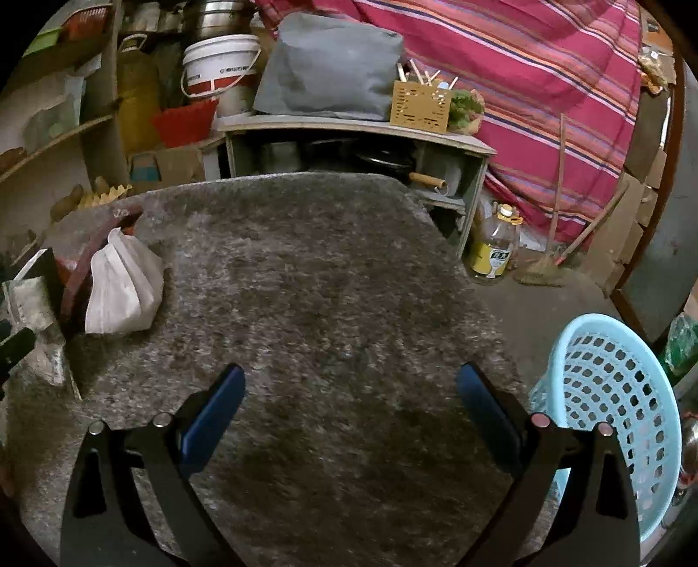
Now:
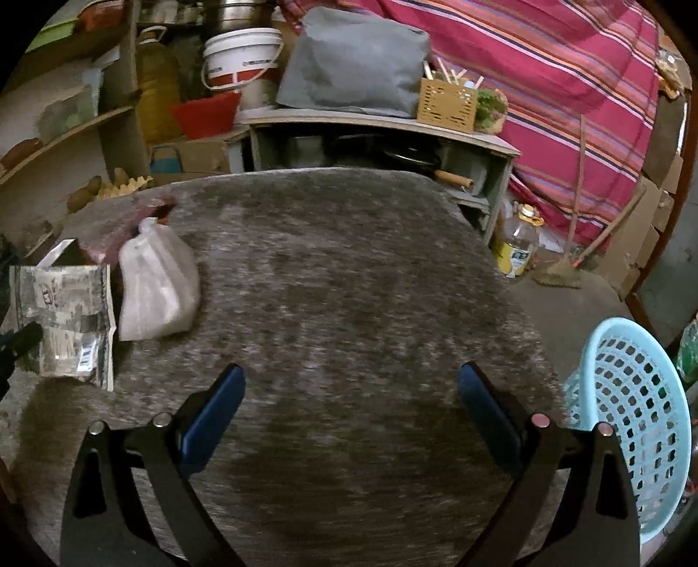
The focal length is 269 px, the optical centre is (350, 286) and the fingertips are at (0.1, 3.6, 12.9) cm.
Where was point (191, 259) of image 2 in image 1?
[157, 266]
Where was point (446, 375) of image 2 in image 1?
[393, 377]
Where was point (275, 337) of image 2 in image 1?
[226, 339]
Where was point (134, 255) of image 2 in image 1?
[101, 263]
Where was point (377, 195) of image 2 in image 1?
[339, 198]
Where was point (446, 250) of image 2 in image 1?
[403, 250]
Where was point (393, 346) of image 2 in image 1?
[339, 348]
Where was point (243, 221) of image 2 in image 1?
[208, 228]
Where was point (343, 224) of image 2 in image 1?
[302, 228]
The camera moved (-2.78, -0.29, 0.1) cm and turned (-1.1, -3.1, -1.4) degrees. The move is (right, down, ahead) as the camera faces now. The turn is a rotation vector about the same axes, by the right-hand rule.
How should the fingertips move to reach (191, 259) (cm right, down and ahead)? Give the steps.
Match in image 1: (157, 266)
Lens distortion: too large to triangulate
Depth by eye ~ 20.4 cm
Right of the camera ~ -13.8 cm
Down from the camera ~ -2.4 cm
Offset = (right, down, depth) - fingertips = (-13.8, -2.4, 20.4) - (0.1, 3.6, 12.9) = (-13.9, -6.0, 7.5) cm
Would closing now pinch that exact spot? no
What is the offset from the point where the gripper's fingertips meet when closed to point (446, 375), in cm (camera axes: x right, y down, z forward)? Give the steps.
Match in image 1: (393, 377)
Lens distortion: too large to triangulate
Depth by eye ~ 15.7 cm
Right of the camera ~ 6.1 cm
Down from the camera ~ 5.7 cm
Offset = (right, down, depth) - fingertips = (6.1, 5.7, 15.7) - (0.1, 3.6, 12.9) = (6.0, 2.1, 2.8) cm
Would closing now pinch that exact spot? no
